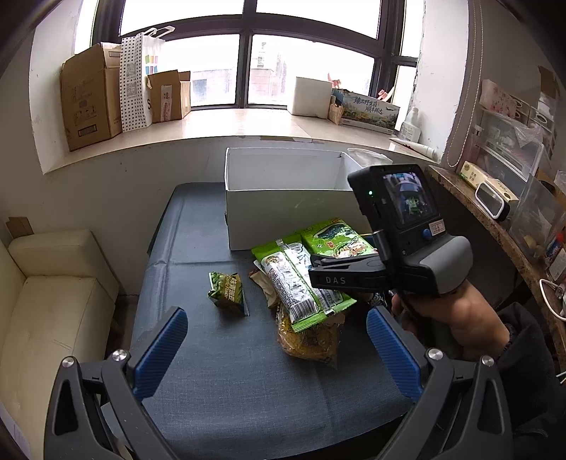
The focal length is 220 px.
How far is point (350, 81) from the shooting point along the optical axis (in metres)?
0.880

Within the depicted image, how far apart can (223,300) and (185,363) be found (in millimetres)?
102

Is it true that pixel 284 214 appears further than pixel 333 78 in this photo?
No

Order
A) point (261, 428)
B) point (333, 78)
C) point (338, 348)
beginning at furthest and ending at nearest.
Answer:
point (333, 78) → point (338, 348) → point (261, 428)

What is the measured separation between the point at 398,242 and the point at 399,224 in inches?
0.61

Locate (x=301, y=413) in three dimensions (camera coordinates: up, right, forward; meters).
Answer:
(-0.197, 0.026, 0.199)

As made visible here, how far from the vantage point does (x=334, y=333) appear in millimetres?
263

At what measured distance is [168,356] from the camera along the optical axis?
0.083 m

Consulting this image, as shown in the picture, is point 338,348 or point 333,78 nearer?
point 338,348

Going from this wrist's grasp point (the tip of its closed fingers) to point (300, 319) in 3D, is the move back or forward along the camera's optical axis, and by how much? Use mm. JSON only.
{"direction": "forward", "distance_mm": 98}

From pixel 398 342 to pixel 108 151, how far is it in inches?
27.90

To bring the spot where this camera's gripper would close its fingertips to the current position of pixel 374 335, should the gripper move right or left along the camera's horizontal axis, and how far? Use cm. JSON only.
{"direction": "right", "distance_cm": 5.0}

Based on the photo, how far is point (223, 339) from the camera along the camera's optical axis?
26.2cm

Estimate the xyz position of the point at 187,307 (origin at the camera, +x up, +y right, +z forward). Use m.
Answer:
(-0.091, -0.134, 0.289)

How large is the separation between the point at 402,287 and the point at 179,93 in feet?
2.911

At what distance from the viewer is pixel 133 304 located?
0.846 metres

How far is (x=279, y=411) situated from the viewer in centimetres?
19.9

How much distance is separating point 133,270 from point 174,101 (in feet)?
2.253

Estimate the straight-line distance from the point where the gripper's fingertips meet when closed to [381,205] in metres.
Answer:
0.103

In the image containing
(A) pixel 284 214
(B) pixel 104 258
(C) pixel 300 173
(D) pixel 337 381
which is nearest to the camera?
(D) pixel 337 381

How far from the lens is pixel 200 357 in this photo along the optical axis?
9.39 inches

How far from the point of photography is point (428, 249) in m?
0.141

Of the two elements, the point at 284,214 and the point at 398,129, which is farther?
the point at 398,129

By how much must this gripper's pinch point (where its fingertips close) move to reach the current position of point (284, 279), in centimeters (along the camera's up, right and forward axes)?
(-0.7, 0.7, 13.5)

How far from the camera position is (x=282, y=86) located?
2.860 ft

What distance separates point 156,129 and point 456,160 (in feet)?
3.677

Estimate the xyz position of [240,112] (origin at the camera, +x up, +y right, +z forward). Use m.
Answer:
(0.560, -0.163, 0.783)
